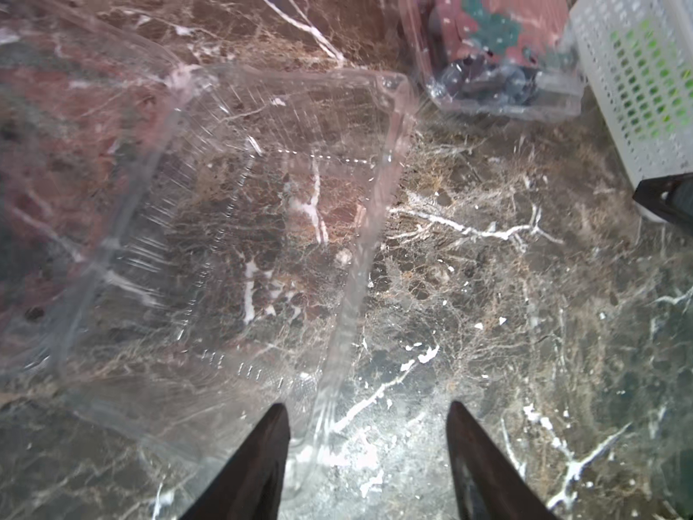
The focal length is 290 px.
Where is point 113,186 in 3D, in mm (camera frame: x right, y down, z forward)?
(-140, -42, 185)

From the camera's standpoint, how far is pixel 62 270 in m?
0.173

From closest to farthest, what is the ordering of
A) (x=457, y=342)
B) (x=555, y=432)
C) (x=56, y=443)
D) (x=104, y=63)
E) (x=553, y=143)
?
(x=56, y=443) < (x=104, y=63) < (x=457, y=342) < (x=555, y=432) < (x=553, y=143)

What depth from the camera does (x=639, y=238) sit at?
13.86 inches

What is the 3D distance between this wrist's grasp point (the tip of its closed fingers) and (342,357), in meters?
0.120

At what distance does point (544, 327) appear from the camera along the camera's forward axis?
0.280m

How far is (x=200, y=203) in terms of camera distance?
198 millimetres

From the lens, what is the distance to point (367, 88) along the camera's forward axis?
0.251 meters

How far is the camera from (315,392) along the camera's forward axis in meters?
0.206

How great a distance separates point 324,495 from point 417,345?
0.114m

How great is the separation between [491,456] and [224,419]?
0.168 metres

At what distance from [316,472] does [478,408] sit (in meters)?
0.140

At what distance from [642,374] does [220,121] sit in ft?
1.622

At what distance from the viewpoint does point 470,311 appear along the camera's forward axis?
0.255 meters

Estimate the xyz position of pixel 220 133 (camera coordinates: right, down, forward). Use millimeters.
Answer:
(-87, -83, 208)

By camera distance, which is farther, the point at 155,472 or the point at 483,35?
the point at 483,35

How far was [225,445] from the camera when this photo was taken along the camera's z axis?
0.186 metres

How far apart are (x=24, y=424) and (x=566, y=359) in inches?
15.97

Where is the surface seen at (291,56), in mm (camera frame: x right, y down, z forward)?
(-43, -153, 232)

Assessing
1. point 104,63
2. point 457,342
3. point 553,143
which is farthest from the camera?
point 553,143

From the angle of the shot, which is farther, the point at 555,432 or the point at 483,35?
the point at 555,432

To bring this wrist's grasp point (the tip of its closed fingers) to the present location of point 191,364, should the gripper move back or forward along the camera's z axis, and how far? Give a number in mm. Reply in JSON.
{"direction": "forward", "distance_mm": 89}

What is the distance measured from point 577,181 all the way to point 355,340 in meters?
0.322

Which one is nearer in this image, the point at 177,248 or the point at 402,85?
the point at 177,248

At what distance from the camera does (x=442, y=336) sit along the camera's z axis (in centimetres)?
24.3

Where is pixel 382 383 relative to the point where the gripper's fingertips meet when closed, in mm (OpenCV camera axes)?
(22, 39, 125)

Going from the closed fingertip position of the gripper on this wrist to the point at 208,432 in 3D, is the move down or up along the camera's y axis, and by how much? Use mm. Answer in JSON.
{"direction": "down", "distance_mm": 49}
